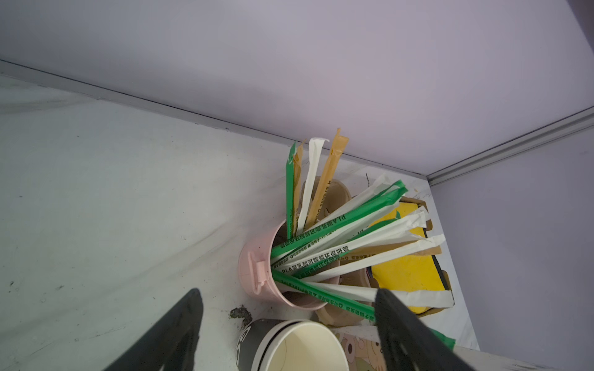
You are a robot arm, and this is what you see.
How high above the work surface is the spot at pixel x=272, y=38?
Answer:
Its height is 160 mm.
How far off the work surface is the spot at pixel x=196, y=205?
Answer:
Its height is 0 mm.
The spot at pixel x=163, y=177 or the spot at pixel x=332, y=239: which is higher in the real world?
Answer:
It's the spot at pixel x=332, y=239.
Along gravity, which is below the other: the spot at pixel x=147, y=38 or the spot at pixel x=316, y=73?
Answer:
It's the spot at pixel x=147, y=38.
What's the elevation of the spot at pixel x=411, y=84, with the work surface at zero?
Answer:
It's 193 mm up.
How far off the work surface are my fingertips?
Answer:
The tips are 227 mm up.
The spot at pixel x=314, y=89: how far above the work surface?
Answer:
It's 116 mm up.
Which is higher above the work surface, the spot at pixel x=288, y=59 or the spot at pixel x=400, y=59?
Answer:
The spot at pixel x=400, y=59 is higher.
